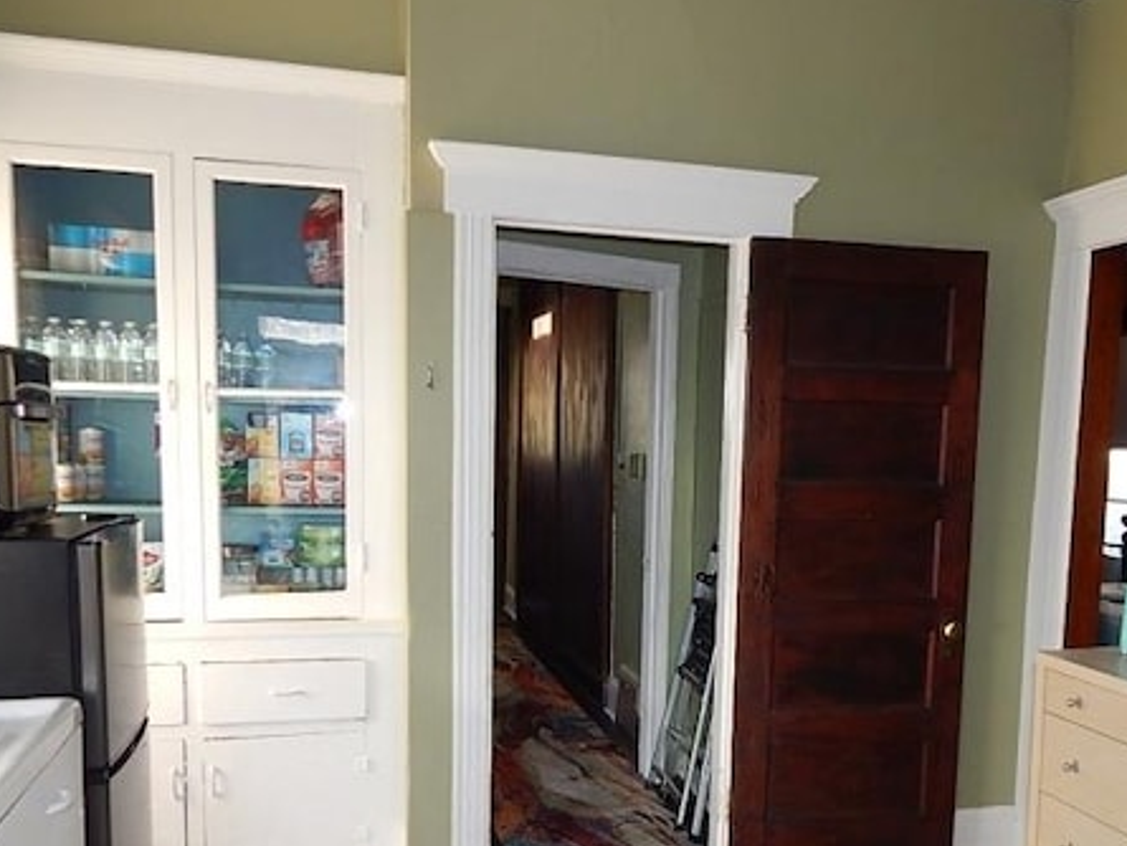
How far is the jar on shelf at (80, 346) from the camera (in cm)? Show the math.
Edges: (80, 319), (83, 381)
Actual size ≈ 19.0 cm
Size in pixels = √((83 - 80)² + (381 - 319)²) = 62 px
Focal length ≈ 1080 px
Depth = focal length × actual size / size in pixels = 1080 × 19.0 / 62 = 331.0 cm
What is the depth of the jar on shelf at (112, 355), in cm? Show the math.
Edges: (109, 321), (109, 382)
Actual size ≈ 18.9 cm
Size in pixels = 382 - 321 = 61 px
Depth = focal length × actual size / size in pixels = 1080 × 18.9 / 61 = 334.6 cm
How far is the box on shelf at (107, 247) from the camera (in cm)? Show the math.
Edges: (47, 246), (154, 255)
Actual size ≈ 32.8 cm
Size in pixels = √((154 - 47)² + (255 - 246)²) = 107 px
Depth = focal length × actual size / size in pixels = 1080 × 32.8 / 107 = 331.1 cm
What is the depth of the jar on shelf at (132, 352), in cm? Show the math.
Edges: (133, 321), (134, 383)
Actual size ≈ 19.0 cm
Size in pixels = √((134 - 133)² + (383 - 321)²) = 62 px
Depth = focal length × actual size / size in pixels = 1080 × 19.0 / 62 = 331.0 cm
